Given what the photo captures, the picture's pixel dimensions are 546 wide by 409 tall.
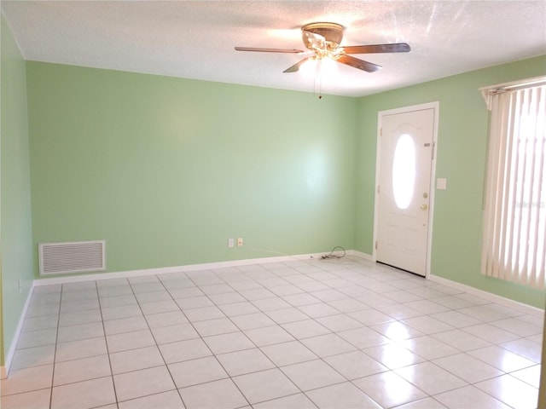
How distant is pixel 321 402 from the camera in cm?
223

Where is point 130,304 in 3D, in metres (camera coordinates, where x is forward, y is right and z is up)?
(3.75, -1.38, -0.97)

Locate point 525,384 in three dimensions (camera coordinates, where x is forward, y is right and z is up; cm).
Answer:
(249, 162, -116)

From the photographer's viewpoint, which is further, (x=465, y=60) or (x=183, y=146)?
(x=183, y=146)

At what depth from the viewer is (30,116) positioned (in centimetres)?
407

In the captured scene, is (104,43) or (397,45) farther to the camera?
(104,43)

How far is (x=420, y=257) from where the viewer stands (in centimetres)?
489

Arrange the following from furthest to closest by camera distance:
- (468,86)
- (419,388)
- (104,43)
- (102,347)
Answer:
(468,86), (104,43), (102,347), (419,388)

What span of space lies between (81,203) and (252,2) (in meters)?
3.03

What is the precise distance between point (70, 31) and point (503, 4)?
126 inches

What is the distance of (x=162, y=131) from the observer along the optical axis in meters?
4.68

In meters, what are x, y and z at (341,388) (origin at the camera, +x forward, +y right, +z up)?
(2.39, 0.42, -1.13)

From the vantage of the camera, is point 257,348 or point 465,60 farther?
point 465,60

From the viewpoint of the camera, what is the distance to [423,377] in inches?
99.7

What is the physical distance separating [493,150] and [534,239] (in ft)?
3.14

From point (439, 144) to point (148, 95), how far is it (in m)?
3.50

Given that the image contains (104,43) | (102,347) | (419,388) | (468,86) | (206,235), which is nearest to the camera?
(419,388)

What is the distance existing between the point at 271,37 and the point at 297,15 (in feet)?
1.70

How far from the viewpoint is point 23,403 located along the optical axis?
2.18 meters

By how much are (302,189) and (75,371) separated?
3.77m

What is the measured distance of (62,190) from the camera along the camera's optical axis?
4.26 m

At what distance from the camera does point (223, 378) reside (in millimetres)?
2469

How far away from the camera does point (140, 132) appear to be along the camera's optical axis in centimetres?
457
